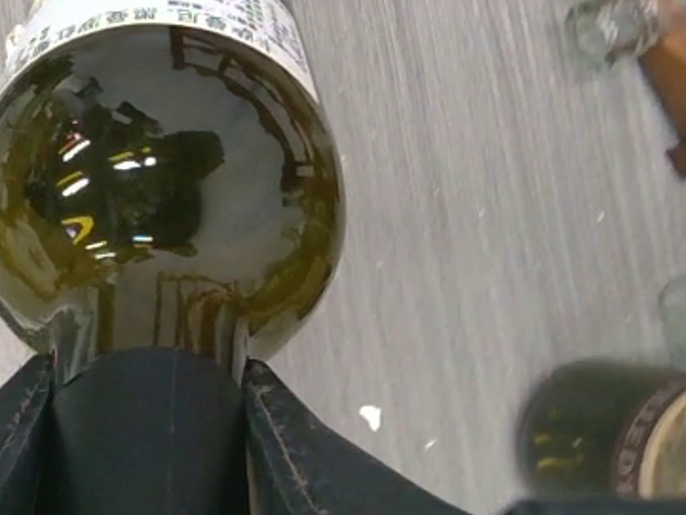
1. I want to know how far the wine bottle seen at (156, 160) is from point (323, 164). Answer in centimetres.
3.4 cm
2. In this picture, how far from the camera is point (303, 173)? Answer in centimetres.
14.9 cm
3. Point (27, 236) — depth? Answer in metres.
0.131 m
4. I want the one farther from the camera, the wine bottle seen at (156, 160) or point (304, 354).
Point (304, 354)
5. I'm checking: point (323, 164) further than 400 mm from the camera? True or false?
False
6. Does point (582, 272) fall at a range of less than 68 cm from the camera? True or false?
True
